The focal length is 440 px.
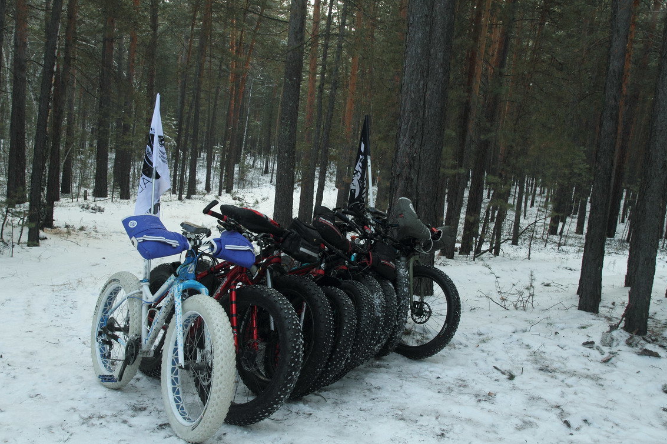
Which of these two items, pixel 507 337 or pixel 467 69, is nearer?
pixel 507 337

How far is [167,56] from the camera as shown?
30.2 metres

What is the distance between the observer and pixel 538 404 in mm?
3439

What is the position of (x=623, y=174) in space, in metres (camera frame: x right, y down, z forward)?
(12.21, -2.01, 18.59)

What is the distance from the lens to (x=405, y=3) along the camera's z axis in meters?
15.0

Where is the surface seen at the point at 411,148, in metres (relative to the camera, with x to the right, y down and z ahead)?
(1.01, -0.95, 5.66)

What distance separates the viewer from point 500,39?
39.1 ft

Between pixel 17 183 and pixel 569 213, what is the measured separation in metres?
28.4

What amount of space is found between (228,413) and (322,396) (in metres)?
0.86

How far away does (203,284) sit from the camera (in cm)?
339

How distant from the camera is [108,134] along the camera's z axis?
17.2 m

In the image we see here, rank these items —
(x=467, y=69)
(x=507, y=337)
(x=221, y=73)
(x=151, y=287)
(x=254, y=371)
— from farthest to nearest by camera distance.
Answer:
(x=221, y=73)
(x=467, y=69)
(x=507, y=337)
(x=151, y=287)
(x=254, y=371)

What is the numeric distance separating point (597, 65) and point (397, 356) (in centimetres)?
1074

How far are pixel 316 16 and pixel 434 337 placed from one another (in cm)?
1865

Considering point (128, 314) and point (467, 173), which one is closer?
point (128, 314)

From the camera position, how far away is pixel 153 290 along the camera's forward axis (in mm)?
3555

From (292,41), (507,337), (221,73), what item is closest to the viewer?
(507,337)

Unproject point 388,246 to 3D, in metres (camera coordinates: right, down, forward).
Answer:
(0.55, 0.24, 4.37)

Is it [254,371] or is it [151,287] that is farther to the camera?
[151,287]

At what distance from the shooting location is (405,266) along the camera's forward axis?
4480 millimetres

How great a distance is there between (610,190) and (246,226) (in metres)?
5.32

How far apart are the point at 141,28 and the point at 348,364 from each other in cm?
1293

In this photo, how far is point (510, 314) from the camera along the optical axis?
238 inches
